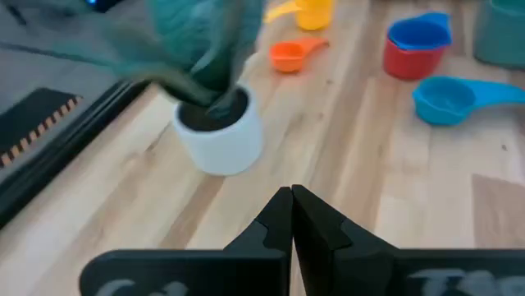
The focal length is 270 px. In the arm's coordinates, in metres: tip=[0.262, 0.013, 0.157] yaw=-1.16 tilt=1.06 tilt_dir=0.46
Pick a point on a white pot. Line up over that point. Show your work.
White pot: at (225, 149)
Where the gripper would land: (293, 294)
Error right in the picture ≈ -0.065 m
Error up in the picture ≈ 0.134 m
Picture right, in the arm's axes = (cos(yaw), sin(yaw)) = (cos(-1.16), sin(-1.16)) = (0.399, -0.917)
Picture up, in the arm's axes = (-sin(yaw), cos(yaw)) = (0.917, 0.399)
Move = error right * picture right + error up * picture up = -0.065 * (0.399, -0.917) + 0.134 * (0.917, 0.399) = (0.097, 0.113) m
New position = tip + move = (0.262, 0.013) + (0.097, 0.113) = (0.359, 0.126) m
Length of the move = sqrt(0.097^2 + 0.113^2) = 0.149 m
Lined up already (within 0.02 m)? 0.149 >= 0.02, so no
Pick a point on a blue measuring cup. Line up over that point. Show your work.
Blue measuring cup: at (422, 33)
Where the gripper would land: (293, 294)
Error right in the picture ≈ 0.209 m
Error up in the picture ≈ 0.321 m
Picture right, in the arm's axes = (cos(yaw), sin(yaw)) = (cos(-1.16), sin(-1.16)) = (0.399, -0.917)
Picture up, in the arm's axes = (-sin(yaw), cos(yaw)) = (0.917, 0.399)
Move = error right * picture right + error up * picture up = 0.209 * (0.399, -0.917) + 0.321 * (0.917, 0.399) = (0.378, -0.064) m
New position = tip + move = (0.262, 0.013) + (0.378, -0.064) = (0.640, -0.051) m
Length of the move = sqrt(0.378^2 + (-0.064)^2) = 0.383 m
Lined up already (within 0.02 m)? 0.383 >= 0.02, so no
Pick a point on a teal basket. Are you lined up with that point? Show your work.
Teal basket: at (500, 21)
Where the gripper would land: (293, 294)
Error right in the picture ≈ 0.291 m
Error up in the picture ≈ 0.295 m
Picture right, in the arm's axes = (cos(yaw), sin(yaw)) = (cos(-1.16), sin(-1.16)) = (0.399, -0.917)
Picture up, in the arm's axes = (-sin(yaw), cos(yaw)) = (0.917, 0.399)
Move = error right * picture right + error up * picture up = 0.291 * (0.399, -0.917) + 0.295 * (0.917, 0.399) = (0.387, -0.149) m
New position = tip + move = (0.262, 0.013) + (0.387, -0.149) = (0.649, -0.136) m
Length of the move = sqrt(0.387^2 + (-0.149)^2) = 0.415 m
Lined up (within 0.02 m)? 0.415 >= 0.02, so no
